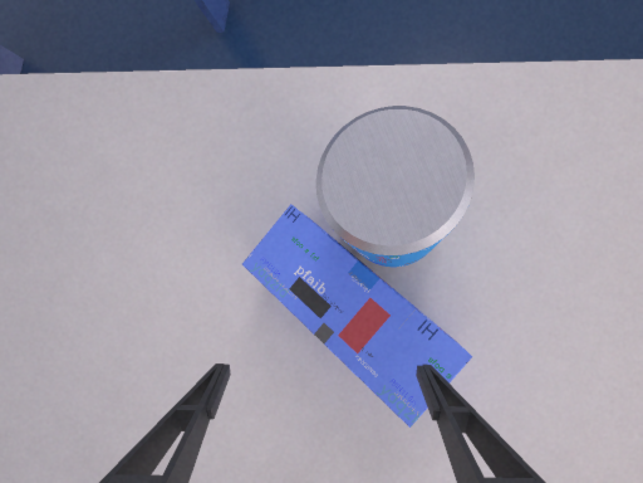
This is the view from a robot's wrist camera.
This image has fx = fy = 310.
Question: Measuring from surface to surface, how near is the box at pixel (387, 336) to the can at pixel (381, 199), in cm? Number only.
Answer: 0.4

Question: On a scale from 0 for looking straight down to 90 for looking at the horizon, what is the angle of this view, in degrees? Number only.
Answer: 16

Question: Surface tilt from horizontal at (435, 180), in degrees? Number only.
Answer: 0

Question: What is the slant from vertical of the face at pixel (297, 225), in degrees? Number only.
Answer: 90

